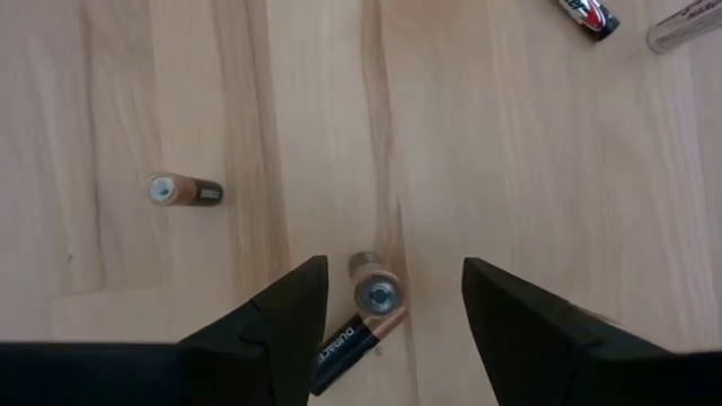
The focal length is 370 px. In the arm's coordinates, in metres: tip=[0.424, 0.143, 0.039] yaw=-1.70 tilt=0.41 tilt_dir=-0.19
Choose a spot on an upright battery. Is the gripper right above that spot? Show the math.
Upright battery: at (372, 296)
Going straight down, the gripper lands at: (387, 255)
Error right in the image ≈ -0.008 m
Error up in the image ≈ -0.007 m
Image right, in the arm's axes = (cos(yaw), sin(yaw)) = (cos(-1.70), sin(-1.70)) = (-0.129, -0.992)
Image up, in the arm's axes = (-sin(yaw), cos(yaw)) = (0.992, -0.129)
Move = error right * image right + error up * image up = -0.008 * (-0.129, -0.992) + (-0.007) * (0.992, -0.129) = (-0.006, 0.009) m
Target = tip + move = (0.424, 0.143) + (-0.006, 0.009) = (0.418, 0.152) m
Distance to move = sqrt((-0.006)^2 + 0.009^2) = 0.011 m
Lined up (within 0.02 m)? 0.011 < 0.02, so yes
